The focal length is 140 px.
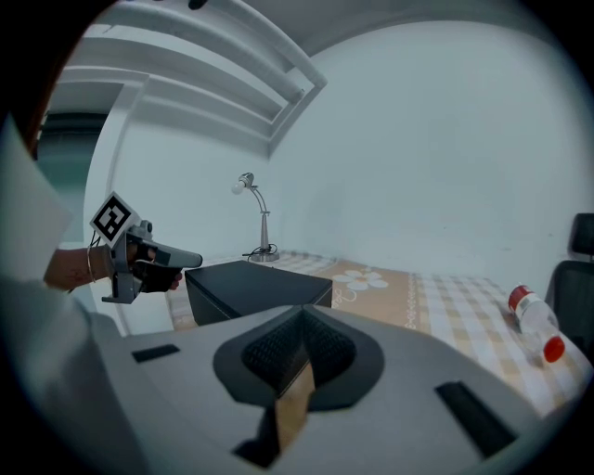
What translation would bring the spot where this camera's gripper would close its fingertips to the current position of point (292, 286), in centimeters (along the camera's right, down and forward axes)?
(-0.3, 1.0, 6.3)

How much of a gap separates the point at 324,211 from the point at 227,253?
627 mm

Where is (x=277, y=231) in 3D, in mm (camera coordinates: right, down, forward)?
(-166, -32, 961)

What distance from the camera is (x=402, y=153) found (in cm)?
47.1

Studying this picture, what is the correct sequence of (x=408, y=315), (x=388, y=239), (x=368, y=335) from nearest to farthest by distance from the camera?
(x=368, y=335) → (x=408, y=315) → (x=388, y=239)

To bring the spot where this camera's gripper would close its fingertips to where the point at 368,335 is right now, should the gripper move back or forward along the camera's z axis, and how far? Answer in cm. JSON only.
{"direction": "back", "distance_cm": 4.8}

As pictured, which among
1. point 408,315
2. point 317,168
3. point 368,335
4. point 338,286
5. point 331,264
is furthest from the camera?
point 317,168

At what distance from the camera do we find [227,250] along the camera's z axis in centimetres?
80.1

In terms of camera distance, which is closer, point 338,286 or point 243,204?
point 338,286

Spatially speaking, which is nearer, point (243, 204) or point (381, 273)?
point (381, 273)

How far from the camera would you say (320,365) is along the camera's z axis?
0.074 m

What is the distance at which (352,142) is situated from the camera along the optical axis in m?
0.605

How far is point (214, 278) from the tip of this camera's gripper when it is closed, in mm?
135

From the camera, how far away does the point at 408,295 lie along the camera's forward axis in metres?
0.296

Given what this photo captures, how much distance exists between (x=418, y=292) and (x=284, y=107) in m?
1.417

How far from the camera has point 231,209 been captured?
0.816 meters

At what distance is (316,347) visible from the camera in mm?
79

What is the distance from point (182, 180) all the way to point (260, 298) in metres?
0.817

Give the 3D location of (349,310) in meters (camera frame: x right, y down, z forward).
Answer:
(0.101, 0.155, 0.263)

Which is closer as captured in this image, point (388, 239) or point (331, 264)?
point (388, 239)

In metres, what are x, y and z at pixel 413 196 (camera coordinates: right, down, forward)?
(0.454, -0.161, 0.464)

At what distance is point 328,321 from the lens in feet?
0.250

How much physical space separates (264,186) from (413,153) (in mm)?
931

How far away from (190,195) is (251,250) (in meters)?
0.510

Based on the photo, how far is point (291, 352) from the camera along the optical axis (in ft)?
0.267

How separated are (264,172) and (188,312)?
100.4 cm

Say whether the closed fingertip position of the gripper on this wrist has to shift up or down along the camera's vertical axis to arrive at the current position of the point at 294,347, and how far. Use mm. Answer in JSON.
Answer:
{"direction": "down", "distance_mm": 27}
